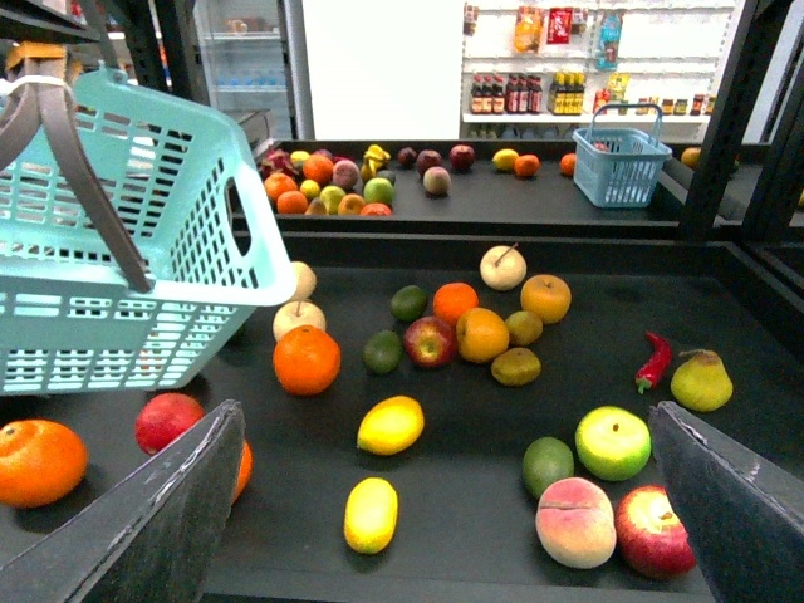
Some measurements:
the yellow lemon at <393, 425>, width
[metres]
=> 0.09 metres
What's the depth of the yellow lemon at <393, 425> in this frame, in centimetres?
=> 61 centimetres
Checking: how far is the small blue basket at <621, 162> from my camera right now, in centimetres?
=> 131 centimetres
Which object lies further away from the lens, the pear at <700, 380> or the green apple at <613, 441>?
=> the pear
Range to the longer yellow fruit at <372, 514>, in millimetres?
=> 505 millimetres
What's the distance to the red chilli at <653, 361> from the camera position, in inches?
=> 30 inches
